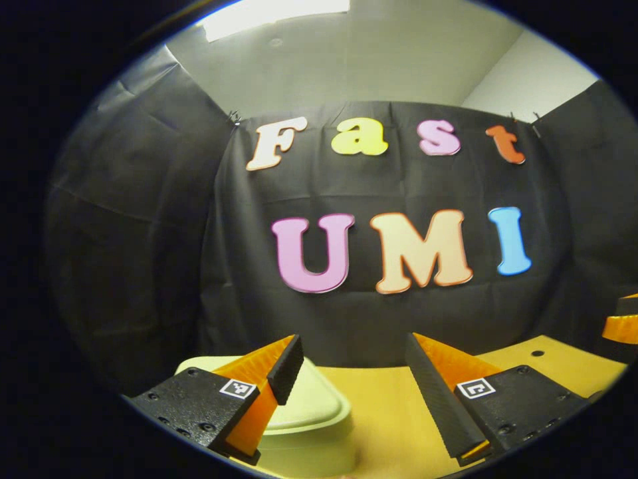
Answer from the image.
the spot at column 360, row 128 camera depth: 773 millimeters
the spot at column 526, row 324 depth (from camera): 412 millimeters
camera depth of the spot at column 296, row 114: 881 millimeters
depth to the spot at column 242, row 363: 100 millimeters
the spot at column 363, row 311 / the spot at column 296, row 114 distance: 1039 millimeters
